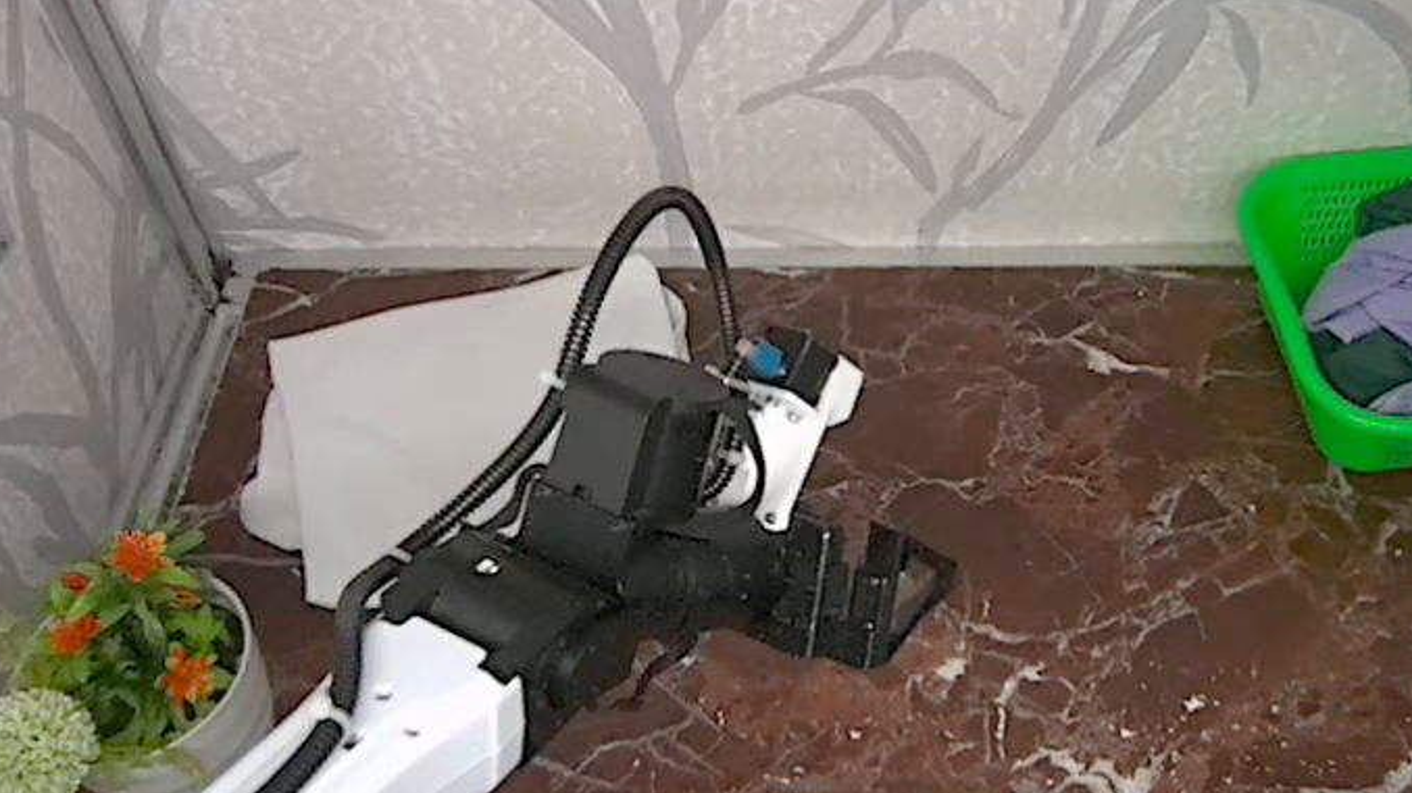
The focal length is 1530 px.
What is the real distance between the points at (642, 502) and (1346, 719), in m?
0.553
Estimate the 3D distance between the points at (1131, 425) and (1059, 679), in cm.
22.8
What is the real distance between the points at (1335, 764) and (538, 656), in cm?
58.9
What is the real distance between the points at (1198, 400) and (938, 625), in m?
0.284
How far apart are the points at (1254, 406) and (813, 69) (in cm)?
41.7
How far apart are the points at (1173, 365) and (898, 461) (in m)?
0.232
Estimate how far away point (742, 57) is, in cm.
114.4
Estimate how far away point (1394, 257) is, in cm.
116.1
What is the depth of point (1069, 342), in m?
1.192
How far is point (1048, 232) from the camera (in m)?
1.270
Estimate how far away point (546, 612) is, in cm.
57.9
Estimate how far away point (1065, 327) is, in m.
1.206
